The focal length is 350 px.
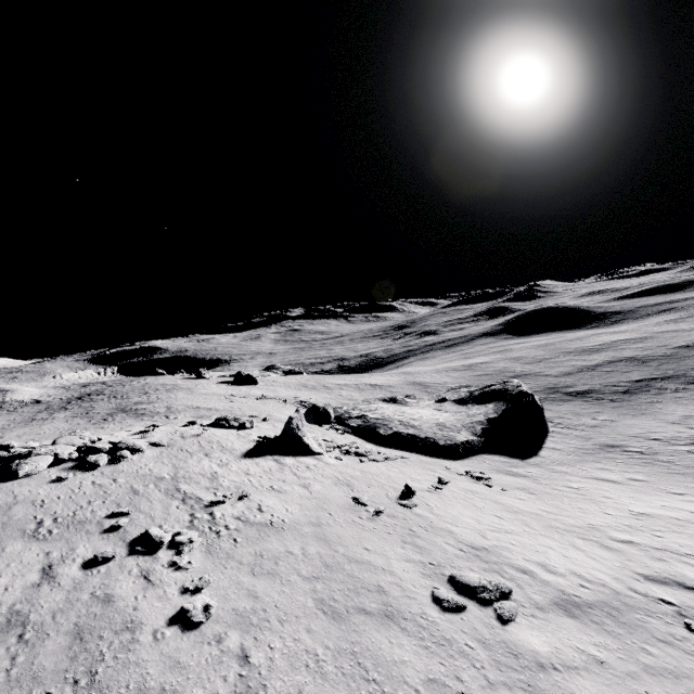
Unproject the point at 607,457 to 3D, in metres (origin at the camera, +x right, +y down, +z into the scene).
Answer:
(22.90, 9.66, 30.47)

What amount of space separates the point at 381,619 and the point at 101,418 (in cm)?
4060

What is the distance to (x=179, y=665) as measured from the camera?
342 inches

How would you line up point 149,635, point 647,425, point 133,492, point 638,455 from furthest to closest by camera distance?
point 647,425, point 638,455, point 133,492, point 149,635

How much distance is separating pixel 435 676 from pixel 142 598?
8701mm

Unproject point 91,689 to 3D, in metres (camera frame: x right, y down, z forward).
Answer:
(-5.89, 7.90, 8.01)

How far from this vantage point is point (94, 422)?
36.9 meters

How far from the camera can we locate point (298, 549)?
13.7 metres

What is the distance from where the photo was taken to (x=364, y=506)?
17.6 m

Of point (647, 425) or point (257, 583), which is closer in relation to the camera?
point (257, 583)

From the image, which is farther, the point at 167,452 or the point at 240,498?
the point at 167,452

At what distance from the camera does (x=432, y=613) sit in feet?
36.0

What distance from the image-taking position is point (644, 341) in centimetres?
7519

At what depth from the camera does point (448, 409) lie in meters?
44.4

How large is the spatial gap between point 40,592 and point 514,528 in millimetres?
18629

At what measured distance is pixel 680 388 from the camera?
45.4 m

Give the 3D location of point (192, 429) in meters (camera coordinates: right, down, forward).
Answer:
(-11.61, 6.23, 26.06)

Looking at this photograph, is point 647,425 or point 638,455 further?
point 647,425

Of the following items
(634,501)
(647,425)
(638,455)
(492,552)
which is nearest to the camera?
(492,552)

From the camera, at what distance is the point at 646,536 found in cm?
1688

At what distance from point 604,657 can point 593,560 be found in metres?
5.83

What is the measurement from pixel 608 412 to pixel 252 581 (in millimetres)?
47563

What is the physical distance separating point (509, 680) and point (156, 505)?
14.3 meters
